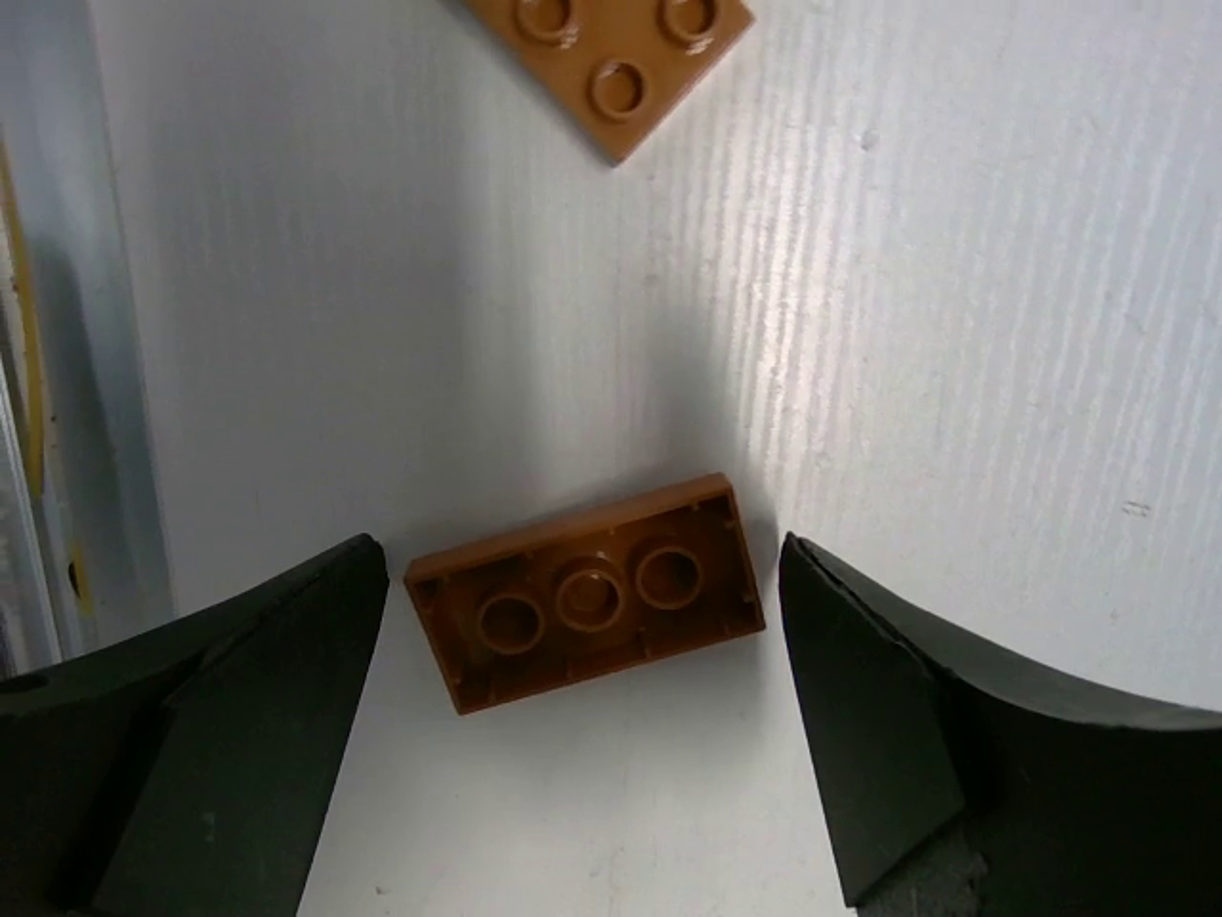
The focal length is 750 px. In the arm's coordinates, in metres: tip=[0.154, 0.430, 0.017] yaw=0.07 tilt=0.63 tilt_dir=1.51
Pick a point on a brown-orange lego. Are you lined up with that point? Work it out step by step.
Brown-orange lego: at (579, 597)
Where the gripper would land if lowered straight down: (580, 552)
Gap right in the image ≈ 0.000 m
Gap up in the image ≈ -0.008 m
Image right, in the arm's axes = (cos(yaw), sin(yaw)) = (cos(0.07), sin(0.07)) = (0.998, 0.070)
Image up, in the arm's axes = (-sin(yaw), cos(yaw)) = (-0.070, 0.998)
Move = gap right * image right + gap up * image up = 0.000 * (0.998, 0.070) + (-0.008) * (-0.070, 0.998) = (0.001, -0.008) m
Goal = tip + move = (0.154, 0.430) + (0.001, -0.008) = (0.155, 0.422) m
Length of the move = sqrt(0.001^2 + (-0.008)^2) = 0.008 m
Lined up (within 0.02 m)? 0.008 < 0.02, so yes
